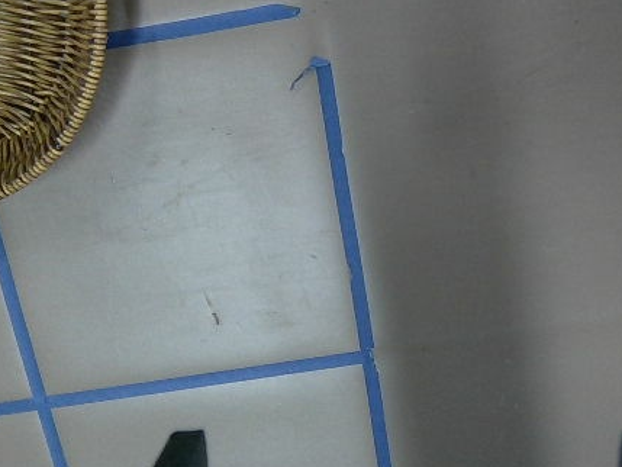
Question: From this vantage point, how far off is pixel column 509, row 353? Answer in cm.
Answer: 47.2 cm from the camera.

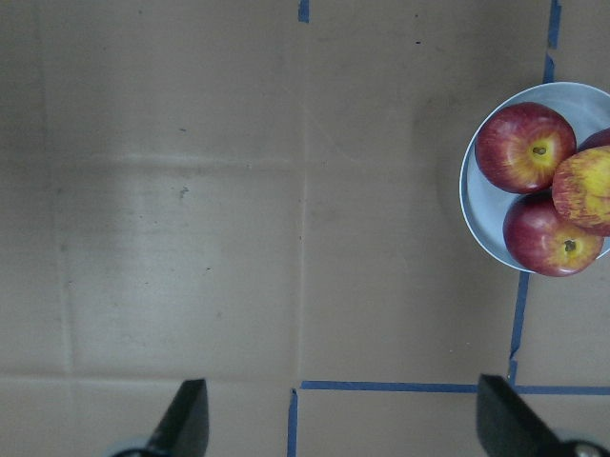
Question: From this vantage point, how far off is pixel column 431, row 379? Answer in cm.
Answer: 48.1 cm from the camera.

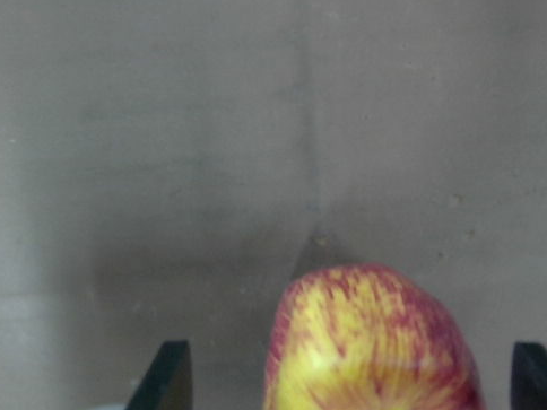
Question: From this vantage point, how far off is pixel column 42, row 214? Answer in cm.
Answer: 19.3 cm from the camera.

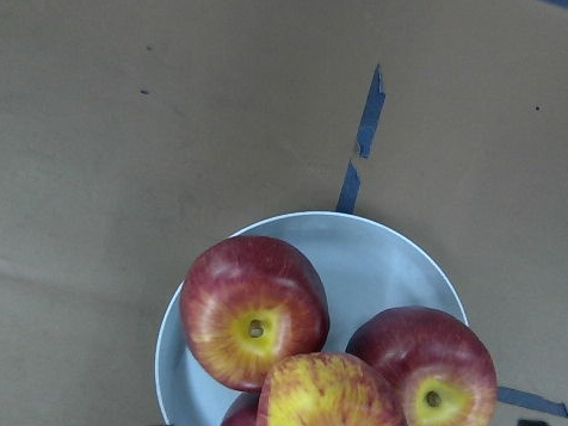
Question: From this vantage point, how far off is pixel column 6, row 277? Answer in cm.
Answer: 32.3 cm from the camera.

